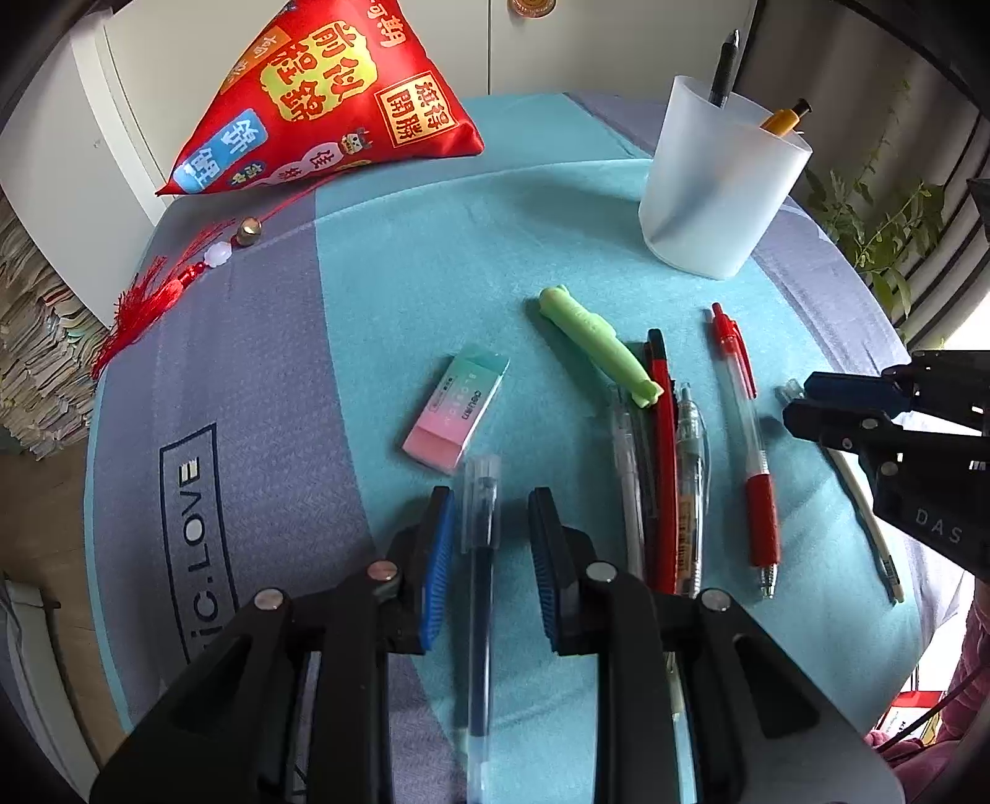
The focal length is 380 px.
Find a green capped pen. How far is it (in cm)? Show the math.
Pixel: (596, 342)
Edges: (588, 357), (615, 329)
Apparent size = √((615 − 588)² + (357 − 329)²) = 39 px
True size ≈ 1.6 cm
Distance from the camera = focal length × true size ÷ apparent size = 380 × 1.6 ÷ 39 = 15.6 cm
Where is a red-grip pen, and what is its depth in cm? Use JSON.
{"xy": [762, 516], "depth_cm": 11.7}
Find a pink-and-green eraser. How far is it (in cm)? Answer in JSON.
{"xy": [457, 410], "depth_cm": 13.2}
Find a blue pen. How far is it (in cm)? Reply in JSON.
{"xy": [480, 594], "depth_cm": 11.2}
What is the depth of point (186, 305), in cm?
16.6
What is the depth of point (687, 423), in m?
0.13
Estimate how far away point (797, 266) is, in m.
0.20
